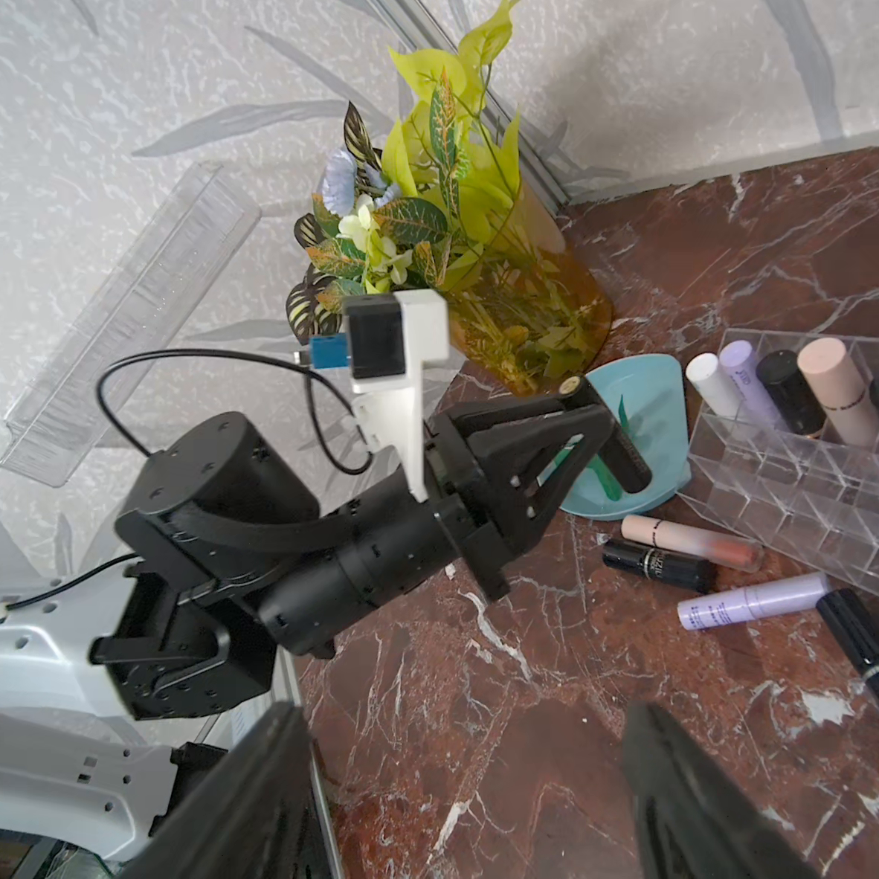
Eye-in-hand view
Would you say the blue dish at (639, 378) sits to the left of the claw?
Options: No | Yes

No

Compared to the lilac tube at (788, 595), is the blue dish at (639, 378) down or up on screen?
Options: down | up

up

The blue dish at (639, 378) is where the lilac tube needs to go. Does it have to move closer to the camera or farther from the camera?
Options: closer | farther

farther

